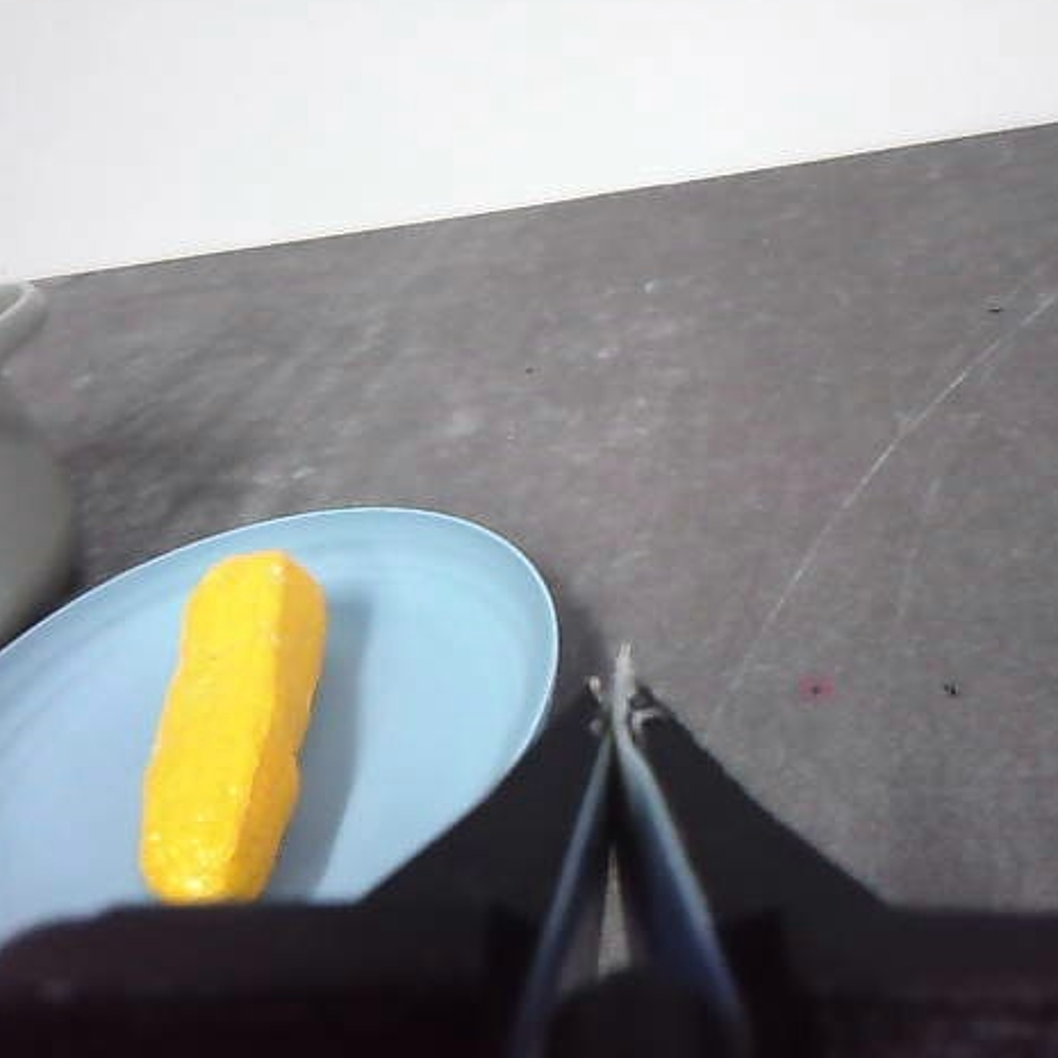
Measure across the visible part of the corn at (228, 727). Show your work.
Real size ≈ 4.0 cm
Edges: (162, 711), (301, 745)
Apparent size = √((301 - 162)² + (745 - 711)²) = 143 px
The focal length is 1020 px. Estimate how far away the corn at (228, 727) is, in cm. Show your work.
Depth = focal length × real size / apparent size = 1020 × 4.0 / 143 = 28.5 cm
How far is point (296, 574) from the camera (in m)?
0.33
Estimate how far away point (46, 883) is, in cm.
28.0
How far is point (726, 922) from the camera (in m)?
0.07
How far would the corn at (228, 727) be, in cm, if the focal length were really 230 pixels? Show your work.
Depth = focal length × real size / apparent size = 230 × 4.0 / 143 = 6.4 cm
